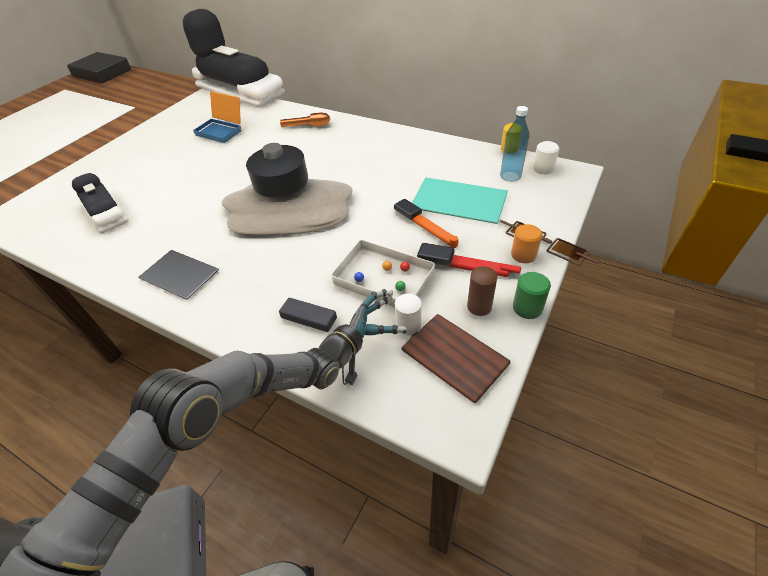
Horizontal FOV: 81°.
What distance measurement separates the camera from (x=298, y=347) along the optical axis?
1.011 meters

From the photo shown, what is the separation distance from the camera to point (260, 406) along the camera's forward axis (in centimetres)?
174.0

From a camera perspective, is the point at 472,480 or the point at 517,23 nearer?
the point at 472,480

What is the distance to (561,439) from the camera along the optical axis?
5.194 ft

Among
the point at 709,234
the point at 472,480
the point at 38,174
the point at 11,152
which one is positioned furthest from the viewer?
the point at 11,152

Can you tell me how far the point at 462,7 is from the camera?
1.722 m

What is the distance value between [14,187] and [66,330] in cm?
77.9

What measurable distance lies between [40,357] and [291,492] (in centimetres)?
133.2

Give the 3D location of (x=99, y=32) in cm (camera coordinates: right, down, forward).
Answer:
(-164.7, -148.0, 259.7)

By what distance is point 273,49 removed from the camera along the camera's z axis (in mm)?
2279

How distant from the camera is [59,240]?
1323 mm

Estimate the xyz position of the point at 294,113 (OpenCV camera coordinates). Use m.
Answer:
(-0.355, -0.693, 1.781)

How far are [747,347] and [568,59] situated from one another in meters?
1.334

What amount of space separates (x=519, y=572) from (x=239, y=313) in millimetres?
1105

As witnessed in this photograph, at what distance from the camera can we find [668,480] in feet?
4.824

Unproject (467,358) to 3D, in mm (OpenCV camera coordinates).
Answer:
(177, 149, 951)

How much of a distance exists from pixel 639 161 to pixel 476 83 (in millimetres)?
732

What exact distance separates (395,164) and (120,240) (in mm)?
870

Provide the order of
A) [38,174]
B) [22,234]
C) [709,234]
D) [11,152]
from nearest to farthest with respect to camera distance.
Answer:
1. [709,234]
2. [22,234]
3. [38,174]
4. [11,152]

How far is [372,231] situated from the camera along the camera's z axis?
1.267 m

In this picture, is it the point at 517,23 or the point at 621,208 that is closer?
the point at 517,23

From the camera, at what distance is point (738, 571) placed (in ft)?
4.241

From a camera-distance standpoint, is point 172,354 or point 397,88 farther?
point 397,88
